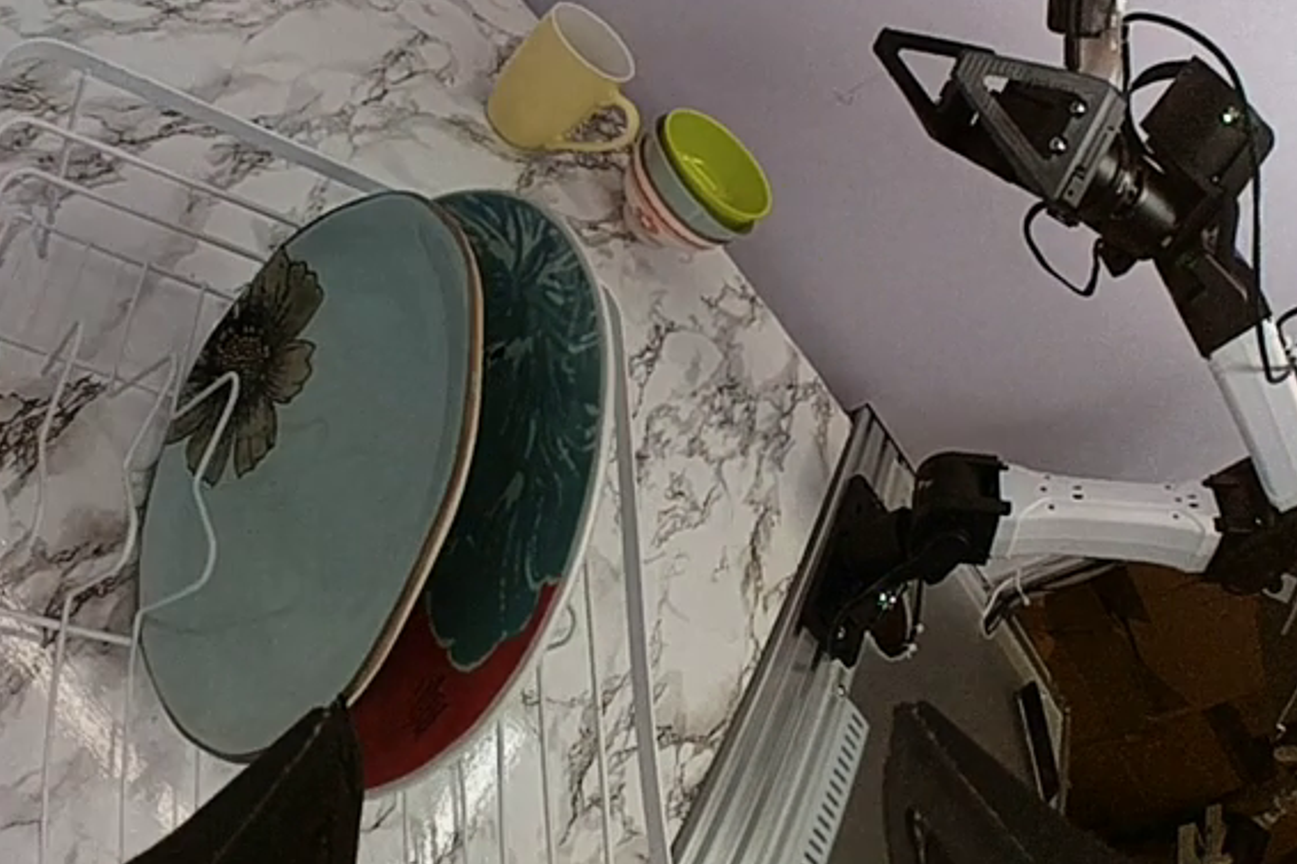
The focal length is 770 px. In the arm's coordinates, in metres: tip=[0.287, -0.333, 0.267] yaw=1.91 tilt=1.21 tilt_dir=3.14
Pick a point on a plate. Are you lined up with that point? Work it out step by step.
Plate: at (351, 344)
Spot straight below the gripper: (197, 779)
Offset right in the picture ≈ -0.009 m (measured parallel to the ground, though from here the point appears right of the landing spot)
Offset up in the picture ≈ 0.134 m
Picture right, in the arm's axes = (cos(yaw), sin(yaw)) = (cos(1.91), sin(1.91)) = (-0.333, 0.943)
Picture up, in the arm's axes = (-sin(yaw), cos(yaw)) = (-0.943, -0.333)
Move = offset right × picture right + offset up × picture up = -0.009 × (-0.333, 0.943) + 0.134 × (-0.943, -0.333) = (-0.123, -0.053) m
New position = tip + move = (0.287, -0.333) + (-0.123, -0.053) = (0.164, -0.386) m
Distance to move = √((-0.123)² + (-0.053)²) = 0.134 m
Lined up (within 0.02 m)? 0.134 ≥ 0.02, so no
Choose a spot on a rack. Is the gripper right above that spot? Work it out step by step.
Rack: at (60, 266)
Spot straight below the gripper: (197, 779)
Offset right in the picture ≈ -0.127 m
Offset up in the picture ≈ 0.205 m
Picture right, in the arm's axes = (cos(yaw), sin(yaw)) = (cos(1.91), sin(1.91)) = (-0.333, 0.943)
Picture up, in the arm's axes = (-sin(yaw), cos(yaw)) = (-0.943, -0.333)
Move = offset right × picture right + offset up × picture up = -0.127 × (-0.333, 0.943) + 0.205 × (-0.943, -0.333) = (-0.151, -0.188) m
New position = tip + move = (0.287, -0.333) + (-0.151, -0.188) = (0.136, -0.521) m
Distance to move = √((-0.151)² + (-0.188)²) = 0.241 m
Lined up (within 0.02 m)? 0.241 ≥ 0.02, so no
